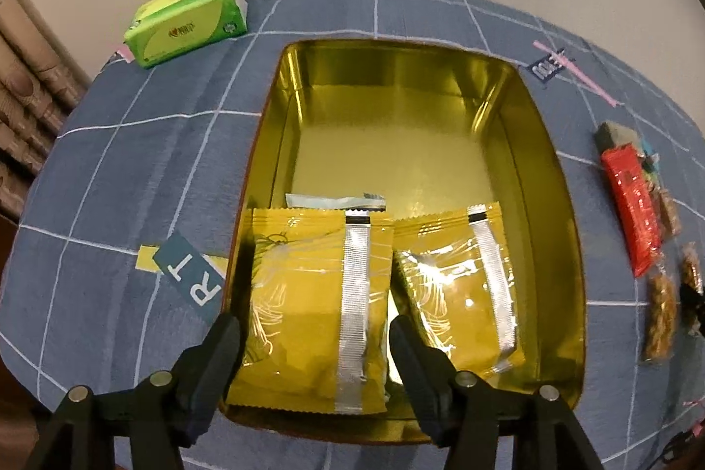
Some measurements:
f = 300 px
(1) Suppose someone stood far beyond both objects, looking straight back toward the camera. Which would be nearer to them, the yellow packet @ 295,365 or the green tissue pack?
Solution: the green tissue pack
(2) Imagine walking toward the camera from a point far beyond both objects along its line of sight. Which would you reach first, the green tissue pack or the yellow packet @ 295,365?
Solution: the green tissue pack
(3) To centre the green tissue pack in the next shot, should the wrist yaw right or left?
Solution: left
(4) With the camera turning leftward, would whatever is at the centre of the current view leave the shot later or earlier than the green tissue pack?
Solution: earlier
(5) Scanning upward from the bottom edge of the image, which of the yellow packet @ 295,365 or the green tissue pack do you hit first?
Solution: the yellow packet
